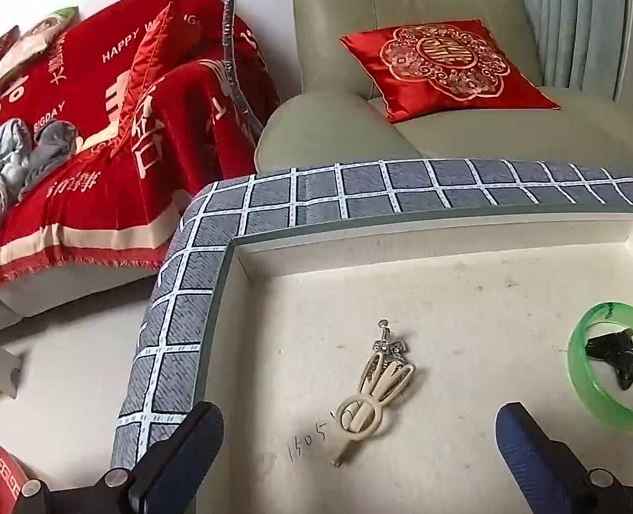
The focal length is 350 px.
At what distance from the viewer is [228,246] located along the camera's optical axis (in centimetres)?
19.3

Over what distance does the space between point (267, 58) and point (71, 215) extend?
0.954m

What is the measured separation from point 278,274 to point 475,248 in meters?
0.122

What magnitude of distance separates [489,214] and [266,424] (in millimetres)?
167

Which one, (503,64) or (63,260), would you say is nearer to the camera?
(503,64)

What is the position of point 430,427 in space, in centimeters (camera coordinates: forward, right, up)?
(12.8, 4.7, -7.2)

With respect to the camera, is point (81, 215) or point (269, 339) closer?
point (269, 339)

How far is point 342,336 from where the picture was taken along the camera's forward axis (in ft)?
0.565

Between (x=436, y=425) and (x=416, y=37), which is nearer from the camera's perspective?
(x=436, y=425)

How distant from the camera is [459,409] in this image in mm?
131

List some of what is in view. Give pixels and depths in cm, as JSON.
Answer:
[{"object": "cream tray", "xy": [468, 513], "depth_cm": 9.7}]

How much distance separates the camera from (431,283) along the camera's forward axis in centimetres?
18.8

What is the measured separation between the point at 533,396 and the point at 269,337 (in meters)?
0.137

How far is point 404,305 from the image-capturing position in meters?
0.180

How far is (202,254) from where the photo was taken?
0.241 meters

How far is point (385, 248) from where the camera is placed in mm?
199

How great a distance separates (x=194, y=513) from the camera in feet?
0.302

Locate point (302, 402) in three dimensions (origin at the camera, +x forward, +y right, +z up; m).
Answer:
(0.149, -0.007, -0.066)
